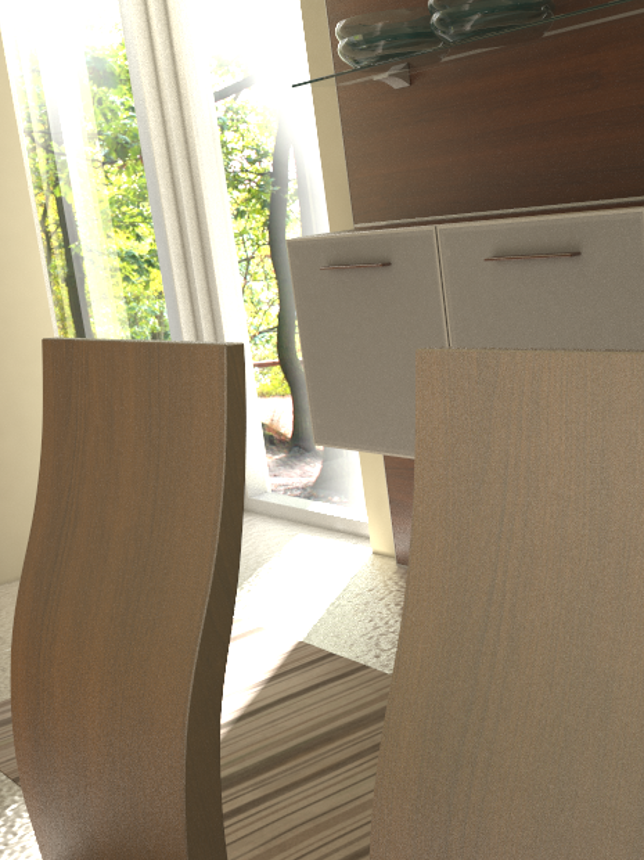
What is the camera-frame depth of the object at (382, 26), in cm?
304.8
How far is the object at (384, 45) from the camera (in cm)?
305.6
